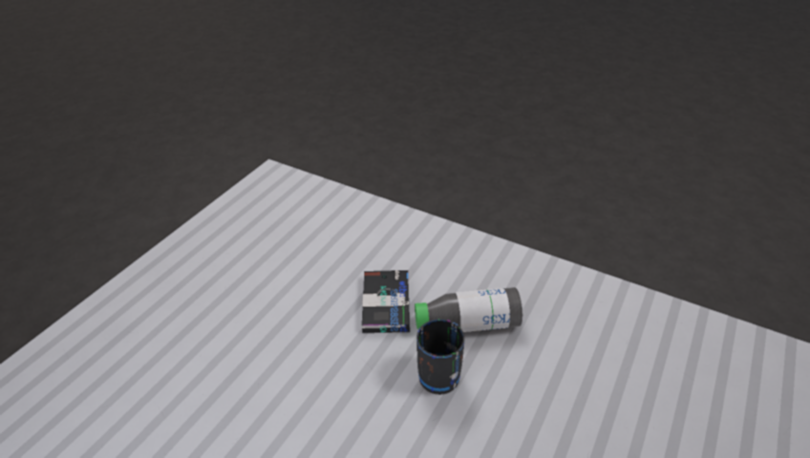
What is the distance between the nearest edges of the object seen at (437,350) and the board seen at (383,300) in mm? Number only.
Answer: 47
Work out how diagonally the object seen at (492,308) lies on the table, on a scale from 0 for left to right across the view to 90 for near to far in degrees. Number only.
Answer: 6
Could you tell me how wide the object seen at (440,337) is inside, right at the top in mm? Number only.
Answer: 46
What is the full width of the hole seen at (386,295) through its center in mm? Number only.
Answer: 25
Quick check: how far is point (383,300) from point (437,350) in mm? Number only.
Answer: 104
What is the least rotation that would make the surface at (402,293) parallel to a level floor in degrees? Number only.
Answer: 0
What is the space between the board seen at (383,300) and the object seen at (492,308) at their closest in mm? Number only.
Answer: 6
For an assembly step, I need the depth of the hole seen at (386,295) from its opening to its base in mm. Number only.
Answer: 4
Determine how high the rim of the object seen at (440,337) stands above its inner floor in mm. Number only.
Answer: 65
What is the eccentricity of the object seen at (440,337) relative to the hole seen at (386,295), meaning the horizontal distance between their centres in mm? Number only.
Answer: 124
